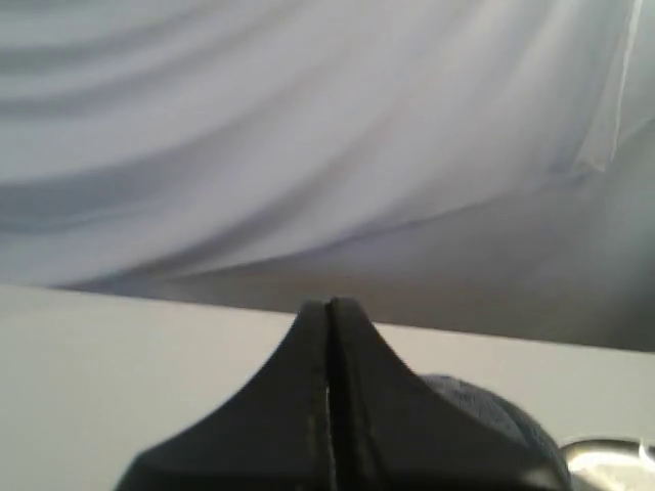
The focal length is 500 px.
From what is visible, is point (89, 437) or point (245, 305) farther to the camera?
point (245, 305)

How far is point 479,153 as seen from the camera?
3.563ft

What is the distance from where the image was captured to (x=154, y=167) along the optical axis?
3.623 feet

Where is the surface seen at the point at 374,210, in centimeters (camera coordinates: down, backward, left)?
(-2.9, -114.7, -11.0)

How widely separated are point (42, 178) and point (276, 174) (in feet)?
1.69

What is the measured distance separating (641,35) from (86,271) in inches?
50.92

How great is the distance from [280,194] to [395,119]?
0.30 meters

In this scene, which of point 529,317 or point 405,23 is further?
point 529,317

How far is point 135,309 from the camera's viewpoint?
0.76 meters

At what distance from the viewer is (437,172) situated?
1105 mm

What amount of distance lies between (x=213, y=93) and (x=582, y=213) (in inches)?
33.72

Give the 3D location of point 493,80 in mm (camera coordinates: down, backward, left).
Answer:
(-285, -1012, -335)

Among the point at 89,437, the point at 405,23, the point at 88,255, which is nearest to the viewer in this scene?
the point at 89,437

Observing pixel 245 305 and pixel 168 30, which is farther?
pixel 245 305

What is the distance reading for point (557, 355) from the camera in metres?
0.75

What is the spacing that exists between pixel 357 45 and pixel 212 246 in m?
0.56

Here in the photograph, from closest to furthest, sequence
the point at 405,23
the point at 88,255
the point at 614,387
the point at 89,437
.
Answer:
the point at 89,437, the point at 614,387, the point at 405,23, the point at 88,255

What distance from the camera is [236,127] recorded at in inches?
41.67

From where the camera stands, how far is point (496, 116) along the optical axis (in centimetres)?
104.8

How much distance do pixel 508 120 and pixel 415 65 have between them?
23.1cm

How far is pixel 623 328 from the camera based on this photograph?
126.3 centimetres

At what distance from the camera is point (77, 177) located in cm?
111.6

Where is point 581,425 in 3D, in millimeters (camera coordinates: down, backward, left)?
(241, -606, -305)
